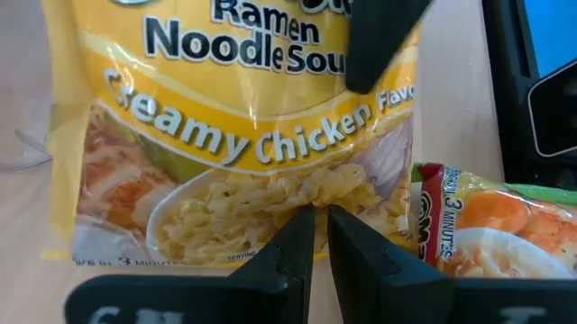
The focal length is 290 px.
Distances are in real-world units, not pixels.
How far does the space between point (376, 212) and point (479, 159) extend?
0.082 metres

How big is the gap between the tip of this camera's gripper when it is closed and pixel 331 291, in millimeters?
35

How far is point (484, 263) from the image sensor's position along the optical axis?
0.094 m

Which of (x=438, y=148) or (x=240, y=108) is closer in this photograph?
(x=240, y=108)

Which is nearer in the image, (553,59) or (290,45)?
(290,45)

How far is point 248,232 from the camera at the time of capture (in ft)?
0.360

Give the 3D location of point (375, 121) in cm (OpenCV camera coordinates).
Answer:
(3.1, -1.6, 10.7)

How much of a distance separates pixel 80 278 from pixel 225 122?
0.272ft

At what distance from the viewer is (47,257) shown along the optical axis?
11.0 centimetres

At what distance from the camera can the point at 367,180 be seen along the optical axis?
110mm

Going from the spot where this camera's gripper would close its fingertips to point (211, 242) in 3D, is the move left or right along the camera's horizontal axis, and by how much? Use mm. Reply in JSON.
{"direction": "left", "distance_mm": 40}

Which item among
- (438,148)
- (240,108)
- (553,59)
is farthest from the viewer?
(553,59)

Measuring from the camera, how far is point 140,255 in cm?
10.5

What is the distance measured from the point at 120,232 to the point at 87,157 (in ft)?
0.090

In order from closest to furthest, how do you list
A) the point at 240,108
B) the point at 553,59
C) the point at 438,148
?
the point at 240,108 < the point at 438,148 < the point at 553,59

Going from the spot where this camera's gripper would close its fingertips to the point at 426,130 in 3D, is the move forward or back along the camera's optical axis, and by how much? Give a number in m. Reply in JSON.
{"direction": "forward", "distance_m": 0.047}

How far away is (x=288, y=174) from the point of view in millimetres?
103

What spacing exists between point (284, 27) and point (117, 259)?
0.099 m

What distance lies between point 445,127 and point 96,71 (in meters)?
0.160

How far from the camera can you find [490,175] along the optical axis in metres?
0.153

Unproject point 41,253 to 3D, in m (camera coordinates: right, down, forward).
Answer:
(-0.096, 0.034, 0.110)

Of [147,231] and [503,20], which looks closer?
[147,231]

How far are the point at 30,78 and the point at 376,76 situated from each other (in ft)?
0.508

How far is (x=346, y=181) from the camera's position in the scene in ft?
0.354

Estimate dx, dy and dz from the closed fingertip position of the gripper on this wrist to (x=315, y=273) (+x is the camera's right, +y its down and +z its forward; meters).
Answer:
(0.000, 0.026, 0.012)

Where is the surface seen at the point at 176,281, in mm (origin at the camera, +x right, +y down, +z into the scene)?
(-14, 14, 35)

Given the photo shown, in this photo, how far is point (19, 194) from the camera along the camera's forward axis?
11.6 centimetres
